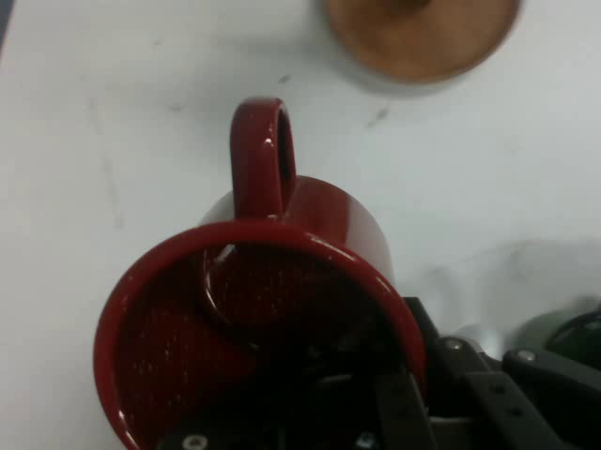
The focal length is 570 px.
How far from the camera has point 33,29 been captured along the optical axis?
47.5 centimetres

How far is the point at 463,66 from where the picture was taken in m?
0.425

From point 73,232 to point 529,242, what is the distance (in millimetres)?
357

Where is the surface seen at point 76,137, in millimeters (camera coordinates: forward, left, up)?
(468, 183, 71)

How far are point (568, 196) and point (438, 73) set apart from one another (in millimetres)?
133

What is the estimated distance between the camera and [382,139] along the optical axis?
1.450 ft

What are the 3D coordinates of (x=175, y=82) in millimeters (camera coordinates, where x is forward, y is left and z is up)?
(461, 102, 115)

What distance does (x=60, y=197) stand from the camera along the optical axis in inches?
18.39

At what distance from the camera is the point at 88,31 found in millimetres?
470

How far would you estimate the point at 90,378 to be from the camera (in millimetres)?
461

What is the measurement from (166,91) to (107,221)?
0.116 meters

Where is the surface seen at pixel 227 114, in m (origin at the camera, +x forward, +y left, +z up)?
(0.454, 0.059, 0.088)

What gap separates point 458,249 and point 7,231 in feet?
1.191

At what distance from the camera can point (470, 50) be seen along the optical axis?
1.396 ft

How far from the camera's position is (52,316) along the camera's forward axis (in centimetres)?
46.4

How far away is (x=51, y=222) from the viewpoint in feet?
1.533

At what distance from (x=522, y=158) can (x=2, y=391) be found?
1.481 ft

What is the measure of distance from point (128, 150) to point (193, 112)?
0.204 feet
